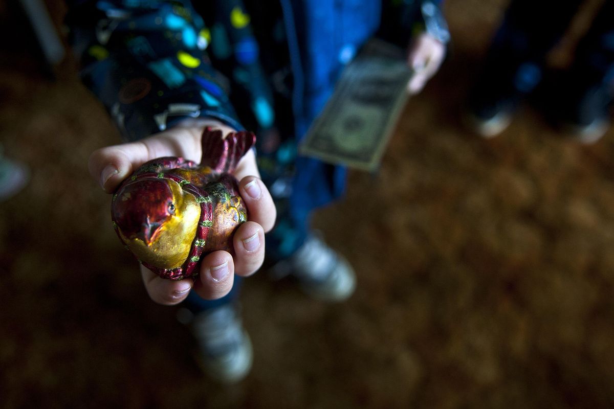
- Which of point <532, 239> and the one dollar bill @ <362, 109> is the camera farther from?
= point <532, 239>
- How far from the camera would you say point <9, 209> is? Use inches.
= 31.7
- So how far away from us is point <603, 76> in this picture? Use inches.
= 32.5
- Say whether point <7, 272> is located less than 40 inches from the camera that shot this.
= yes
